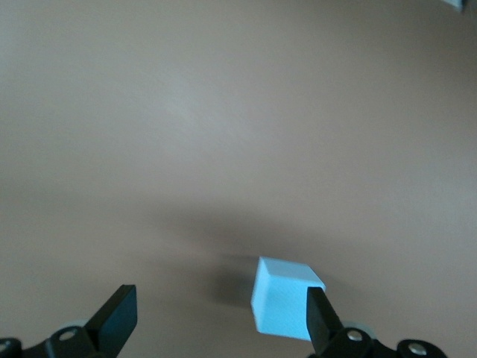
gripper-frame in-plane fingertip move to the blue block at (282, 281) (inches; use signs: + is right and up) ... [+2.0, -1.8]
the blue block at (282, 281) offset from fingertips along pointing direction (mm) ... 118
